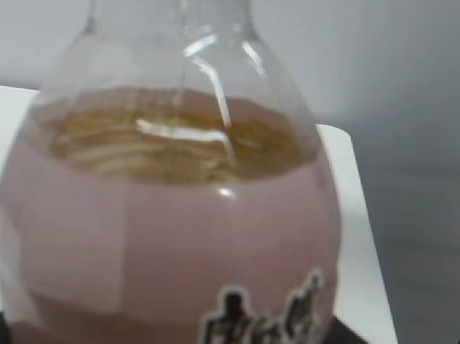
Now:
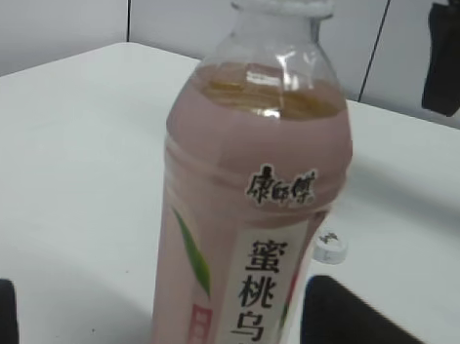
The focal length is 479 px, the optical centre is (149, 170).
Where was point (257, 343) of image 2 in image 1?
out of view
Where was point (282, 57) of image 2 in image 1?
moved
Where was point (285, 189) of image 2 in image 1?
moved
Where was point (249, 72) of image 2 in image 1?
moved
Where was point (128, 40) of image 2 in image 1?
out of view
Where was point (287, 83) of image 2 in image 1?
moved
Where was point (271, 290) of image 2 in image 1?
out of view
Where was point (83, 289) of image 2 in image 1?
out of view
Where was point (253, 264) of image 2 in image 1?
out of view
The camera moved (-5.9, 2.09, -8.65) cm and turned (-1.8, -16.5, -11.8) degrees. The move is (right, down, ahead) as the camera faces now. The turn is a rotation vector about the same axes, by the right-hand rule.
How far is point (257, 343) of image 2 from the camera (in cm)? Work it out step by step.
In image 1: out of view, so can't triangulate
Depth ≈ 17.7 cm
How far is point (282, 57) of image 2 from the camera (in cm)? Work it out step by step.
In image 1: it moved, so can't triangulate
Depth ≈ 14.1 cm
